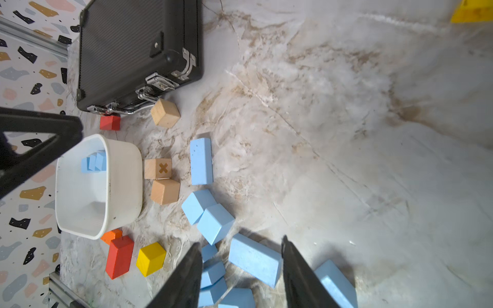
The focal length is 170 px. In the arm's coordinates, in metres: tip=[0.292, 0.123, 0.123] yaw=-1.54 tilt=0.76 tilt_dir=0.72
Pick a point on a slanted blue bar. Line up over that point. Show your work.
Slanted blue bar: at (255, 259)
Going straight down, the gripper lands at: (296, 211)
Gap right in the image ≈ -0.043 m
Gap up in the image ≈ -0.051 m
Image right, in the arm's axes = (cos(yaw), sin(yaw)) = (cos(-1.54), sin(-1.54)) = (0.031, -1.000)
Image up, in the arm's axes = (-sin(yaw), cos(yaw)) = (1.000, 0.031)
Move = gap right · image right + gap up · image up = -0.043 · (0.031, -1.000) + (-0.051) · (1.000, 0.031) = (-0.052, 0.041) m
Goal = tip + move = (0.292, 0.123) + (-0.052, 0.041) = (0.240, 0.164) m
Length of the move = √((-0.052)² + 0.041²) = 0.066 m
Already lined up (within 0.02 m)? 0.066 ≥ 0.02, so no
